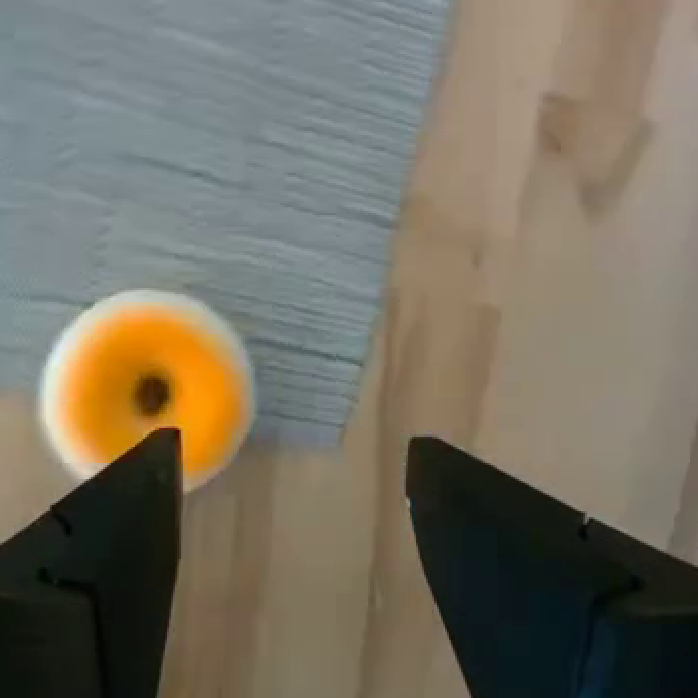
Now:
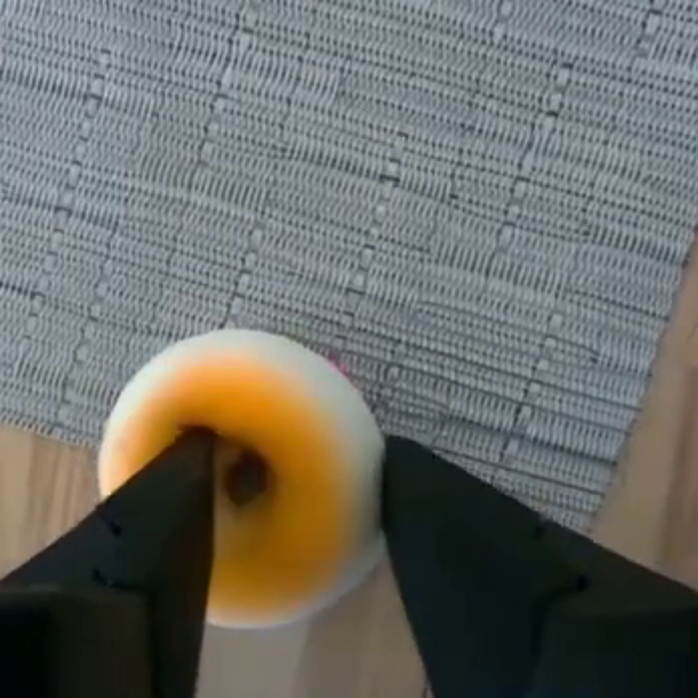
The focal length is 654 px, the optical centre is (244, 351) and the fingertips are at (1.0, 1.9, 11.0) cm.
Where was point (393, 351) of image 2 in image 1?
[214, 298]
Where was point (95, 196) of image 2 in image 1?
out of view
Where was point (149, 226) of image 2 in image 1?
[25, 214]
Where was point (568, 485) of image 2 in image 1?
[334, 380]
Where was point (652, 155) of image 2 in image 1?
[372, 157]
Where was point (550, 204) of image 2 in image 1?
[310, 190]
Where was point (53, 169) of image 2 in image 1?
out of view
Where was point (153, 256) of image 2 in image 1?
[30, 237]
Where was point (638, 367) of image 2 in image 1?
[371, 296]
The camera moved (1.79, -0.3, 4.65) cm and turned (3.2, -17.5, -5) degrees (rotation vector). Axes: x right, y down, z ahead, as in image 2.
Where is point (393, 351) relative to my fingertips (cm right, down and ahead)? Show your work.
In image 1: (214, 298)
Lens distortion: small
Without the rotation = (214, 298) rotated by (-3.2, 17.5, 5) degrees = (421, 340)
Shift in x = 421 - 393 = 28 px
Pixels from centre = 421 - 244 = 177 px
Depth = (focal length · move right - pixels from centre · move ahead) / shift = (654 · 1.79 - 177 · 4.65) / 28 = (1170.66 - 823.05) / 28 = 347.61 / 28 = 12.4 cm
Right of the camera = (x - centre x) · depth / focal length = (393 - 244) · 12.4 / 654 = 2.8 cm
Down from the camera = (y - centre y) · depth / focal length = (351 - 351) · 12.4 / 654 = 0.0 cm
Offset = (right, down, depth) - fingertips = (2.8, 0.0, 12.4) - (1.0, 1.9, 11.0) = (1.8, -1.9, 1.4) cm
Between the fingers? no
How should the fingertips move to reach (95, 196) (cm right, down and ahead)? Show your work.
In image 1: out of view, so can't triangulate
Estimated depth ≈ 12.7 cm
Right of the camera = (x - centre x) · depth / focal length = (95 - 244) · 12.7 / 654 = -2.9 cm
Down from the camera = (y - centre y) · depth / focal length = (196 - 351) · 12.7 / 654 = -3.0 cm
Offset = (right, down, depth) - fingertips = (-2.9, -3.0, 12.7) - (1.0, 1.9, 11.0) = (-3.9, -4.9, 1.7) cm
Between the fingers? no
